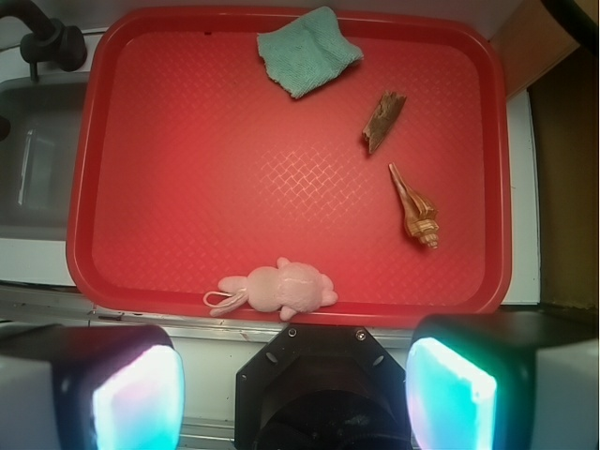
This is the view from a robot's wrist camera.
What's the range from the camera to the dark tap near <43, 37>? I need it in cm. 29.3 centimetres
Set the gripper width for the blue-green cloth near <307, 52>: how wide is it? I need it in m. 0.081 metres
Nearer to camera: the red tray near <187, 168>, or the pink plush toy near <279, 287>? The pink plush toy
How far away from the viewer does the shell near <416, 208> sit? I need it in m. 0.269 metres
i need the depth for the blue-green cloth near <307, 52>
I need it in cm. 29.5 centimetres
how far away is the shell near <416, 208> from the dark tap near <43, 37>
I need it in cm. 41.5 centimetres
